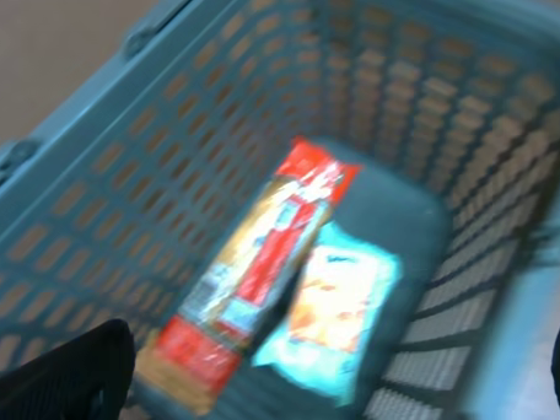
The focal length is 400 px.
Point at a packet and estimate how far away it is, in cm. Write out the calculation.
Pixel: (315, 346)
Endpoints: (299, 385), (373, 246)
Apparent size = √((373 - 299)² + (385 - 246)²) = 157 px
True size ≈ 12.4 cm
Depth = focal length × true size / apparent size = 400 × 12.4 / 157 = 31.6 cm
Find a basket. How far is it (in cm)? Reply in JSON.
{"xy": [453, 82], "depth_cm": 33.4}
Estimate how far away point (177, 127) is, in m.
0.322
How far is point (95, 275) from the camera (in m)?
0.317
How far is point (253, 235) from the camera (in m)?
0.431
